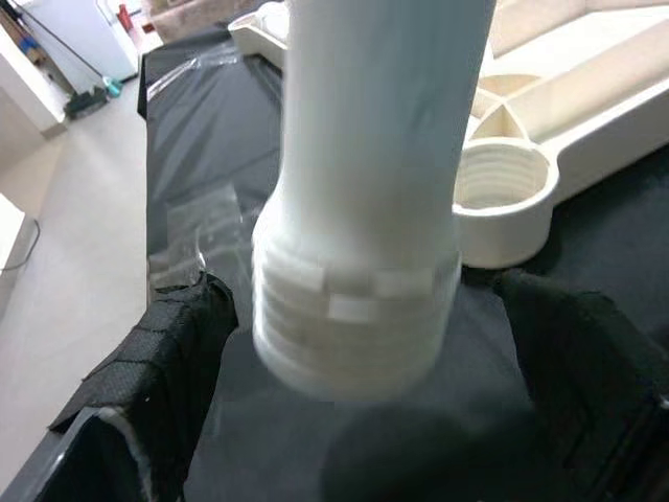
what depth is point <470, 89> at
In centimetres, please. Depth: 8.6 centimetres.
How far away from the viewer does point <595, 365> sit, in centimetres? 6.9 centimetres, roughly.
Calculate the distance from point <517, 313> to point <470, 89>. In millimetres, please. My estimate is 49 millimetres.
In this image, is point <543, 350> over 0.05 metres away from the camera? Yes.
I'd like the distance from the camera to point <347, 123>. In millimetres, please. It's about 80 millimetres away.
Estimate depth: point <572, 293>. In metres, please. Its depth is about 0.078 metres.
